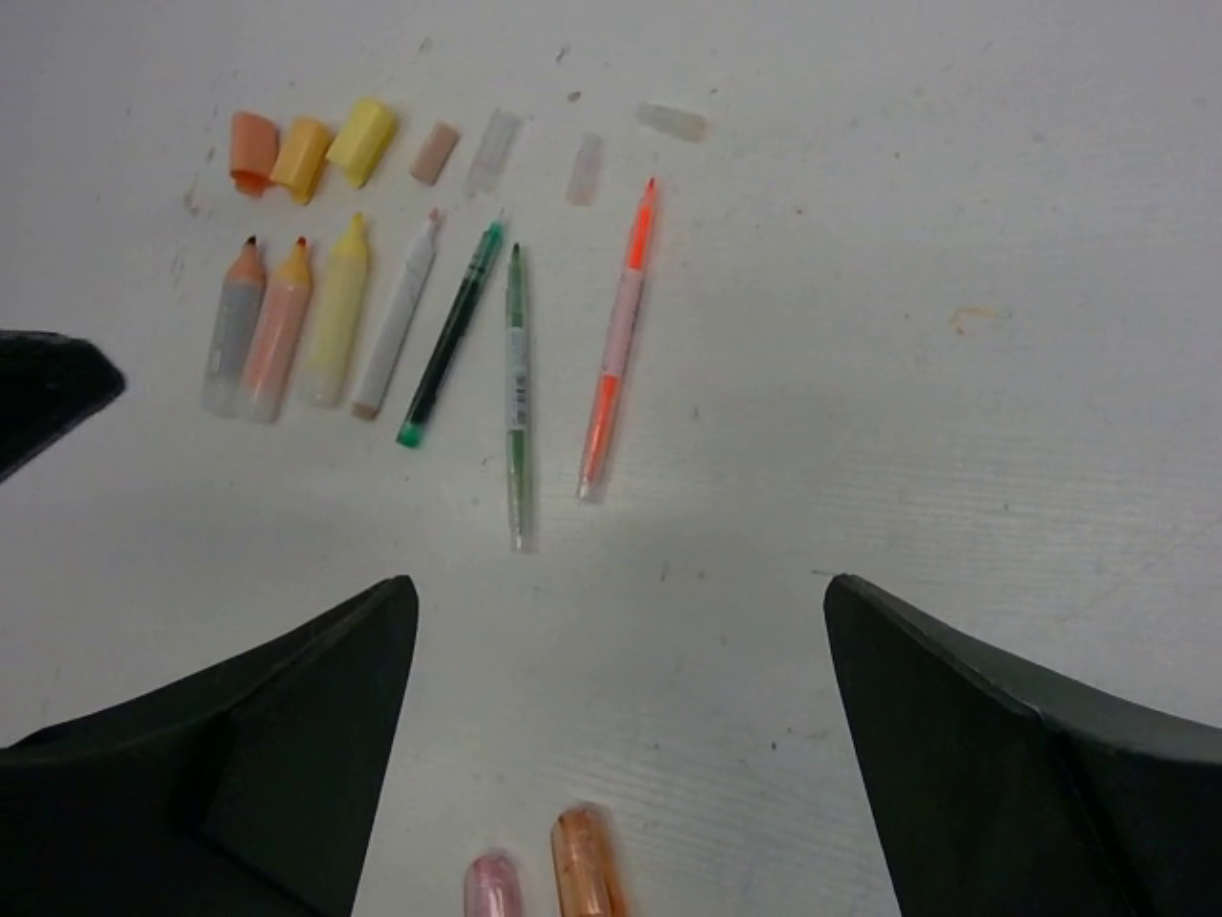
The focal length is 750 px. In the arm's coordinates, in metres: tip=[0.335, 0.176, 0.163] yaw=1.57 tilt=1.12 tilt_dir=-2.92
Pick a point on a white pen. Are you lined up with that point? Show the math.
White pen: at (417, 262)
Going straight down, the gripper lands at: (781, 588)
Error right in the picture ≈ -0.172 m
Error up in the picture ≈ 0.161 m
Picture right, in the arm's axes = (cos(yaw), sin(yaw)) = (cos(1.57), sin(1.57)) = (0.001, 1.000)
Picture up, in the arm's axes = (-sin(yaw), cos(yaw)) = (-1.000, 0.001)
Move = error right · picture right + error up · picture up = -0.172 · (0.001, 1.000) + 0.161 · (-1.000, 0.001) = (-0.161, -0.172) m
Target = tip + move = (0.335, 0.176) + (-0.161, -0.172) = (0.174, 0.004) m
Length of the move = √((-0.161)² + (-0.172)²) = 0.236 m
Lined up (within 0.02 m)? 0.236 ≥ 0.02, so no
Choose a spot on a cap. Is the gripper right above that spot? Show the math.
Cap: at (358, 148)
Going straight down, the gripper lands at: (781, 588)
Error right in the picture ≈ -0.209 m
Error up in the picture ≈ 0.230 m
Picture right, in the arm's axes = (cos(yaw), sin(yaw)) = (cos(1.57), sin(1.57)) = (0.001, 1.000)
Picture up, in the arm's axes = (-sin(yaw), cos(yaw)) = (-1.000, 0.001)
Move = error right · picture right + error up · picture up = -0.209 · (0.001, 1.000) + 0.230 · (-1.000, 0.001) = (-0.230, -0.209) m
Target = tip + move = (0.335, 0.176) + (-0.230, -0.209) = (0.105, -0.033) m
Length of the move = √((-0.230)² + (-0.209)²) = 0.311 m
Lined up (within 0.02 m)? 0.311 ≥ 0.02, so no
